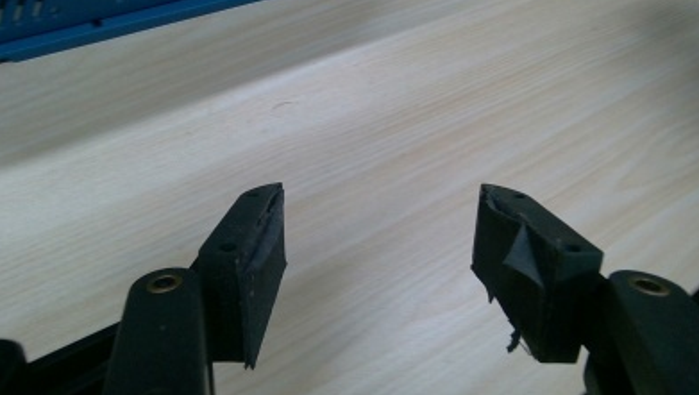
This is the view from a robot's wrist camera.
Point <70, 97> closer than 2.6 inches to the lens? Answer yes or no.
No.
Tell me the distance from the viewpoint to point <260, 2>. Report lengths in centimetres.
19.2 centimetres or so.
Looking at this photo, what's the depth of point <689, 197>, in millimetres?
Estimated at 221 millimetres.
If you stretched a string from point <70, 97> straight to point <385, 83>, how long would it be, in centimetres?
Around 13.8 centimetres, point to point.
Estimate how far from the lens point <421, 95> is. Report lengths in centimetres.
Estimated at 19.8 centimetres.
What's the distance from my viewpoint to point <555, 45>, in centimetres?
23.4 centimetres or so.
